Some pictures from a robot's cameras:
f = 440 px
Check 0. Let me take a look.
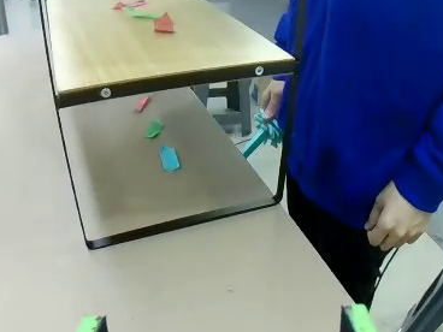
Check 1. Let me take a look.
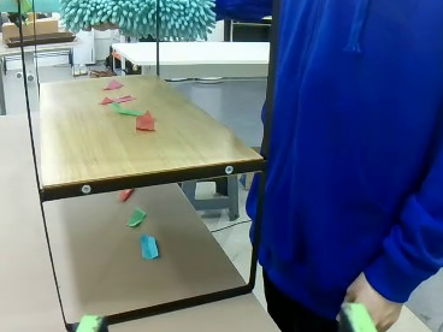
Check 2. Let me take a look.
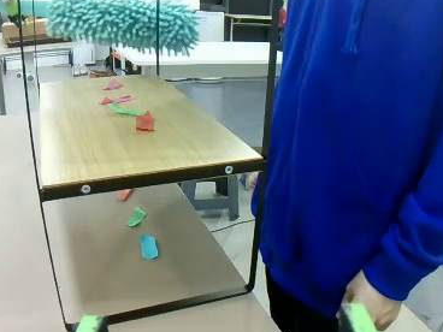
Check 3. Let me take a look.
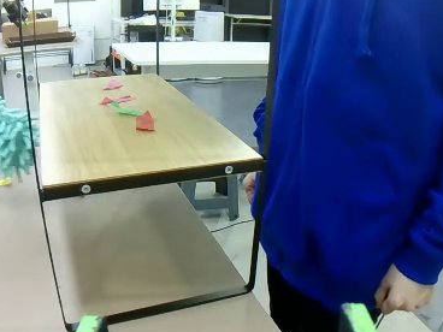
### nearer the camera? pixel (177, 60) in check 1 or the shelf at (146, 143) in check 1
The shelf at (146, 143) in check 1

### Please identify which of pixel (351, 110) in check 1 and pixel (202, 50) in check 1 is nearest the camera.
Pixel (351, 110) in check 1

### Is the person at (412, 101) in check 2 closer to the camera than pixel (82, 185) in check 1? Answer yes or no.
No

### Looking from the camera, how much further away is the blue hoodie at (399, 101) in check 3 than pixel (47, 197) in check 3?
7.0cm

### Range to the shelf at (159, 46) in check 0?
38.2cm

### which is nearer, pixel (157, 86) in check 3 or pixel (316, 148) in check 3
Pixel (316, 148) in check 3

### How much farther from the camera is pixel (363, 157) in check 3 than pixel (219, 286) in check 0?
8.4cm

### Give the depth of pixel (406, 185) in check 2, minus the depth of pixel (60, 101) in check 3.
-11.4cm

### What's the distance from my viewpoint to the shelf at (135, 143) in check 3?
42.5cm

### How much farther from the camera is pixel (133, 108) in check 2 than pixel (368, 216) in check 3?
7.2cm

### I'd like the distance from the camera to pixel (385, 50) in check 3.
39.3cm

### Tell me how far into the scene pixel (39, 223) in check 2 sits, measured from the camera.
57.4cm

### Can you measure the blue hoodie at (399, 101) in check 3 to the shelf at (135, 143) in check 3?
26.6cm

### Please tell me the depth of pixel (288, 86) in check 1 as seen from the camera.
53.2cm

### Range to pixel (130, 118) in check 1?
50.5cm

